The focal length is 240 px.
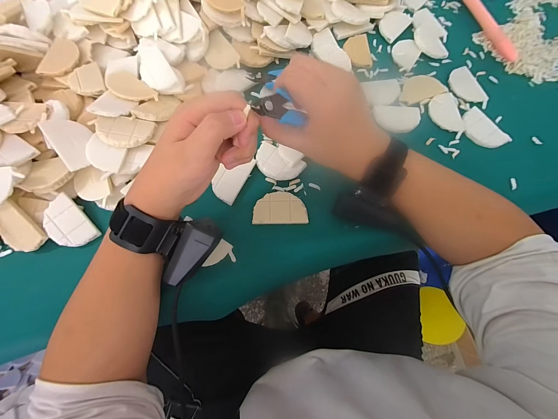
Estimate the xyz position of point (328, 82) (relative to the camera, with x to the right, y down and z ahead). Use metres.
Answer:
(0.042, -0.108, 0.205)

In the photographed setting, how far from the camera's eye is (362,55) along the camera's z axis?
1.314ft

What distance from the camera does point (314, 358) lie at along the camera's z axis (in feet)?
1.19

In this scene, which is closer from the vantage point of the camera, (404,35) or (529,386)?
(529,386)

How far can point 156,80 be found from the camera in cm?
34.1

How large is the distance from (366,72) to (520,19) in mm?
311

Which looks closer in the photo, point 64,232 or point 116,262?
point 116,262

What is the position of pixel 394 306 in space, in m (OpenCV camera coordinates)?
(0.254, 0.213, 0.532)

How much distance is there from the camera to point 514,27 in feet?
1.38

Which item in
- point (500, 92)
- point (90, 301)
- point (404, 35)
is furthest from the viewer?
point (404, 35)

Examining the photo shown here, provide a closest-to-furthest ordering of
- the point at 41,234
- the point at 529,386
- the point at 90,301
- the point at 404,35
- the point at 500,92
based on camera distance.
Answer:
the point at 529,386
the point at 90,301
the point at 41,234
the point at 500,92
the point at 404,35

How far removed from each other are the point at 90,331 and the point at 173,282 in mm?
75

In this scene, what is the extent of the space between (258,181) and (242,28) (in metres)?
0.24

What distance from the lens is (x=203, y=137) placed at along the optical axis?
0.18 metres

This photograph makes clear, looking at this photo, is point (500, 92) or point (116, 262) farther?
point (500, 92)

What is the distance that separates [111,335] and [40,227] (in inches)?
6.74

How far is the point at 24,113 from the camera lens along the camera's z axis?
300 millimetres

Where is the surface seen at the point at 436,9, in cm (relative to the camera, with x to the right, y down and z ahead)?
(28.8, -36.5, 44.3)

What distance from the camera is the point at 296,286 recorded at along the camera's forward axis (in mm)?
993

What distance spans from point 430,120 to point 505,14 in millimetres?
292

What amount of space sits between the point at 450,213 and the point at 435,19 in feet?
1.29

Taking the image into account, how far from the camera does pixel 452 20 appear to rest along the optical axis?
0.43 metres

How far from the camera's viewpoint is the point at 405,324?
0.51 m
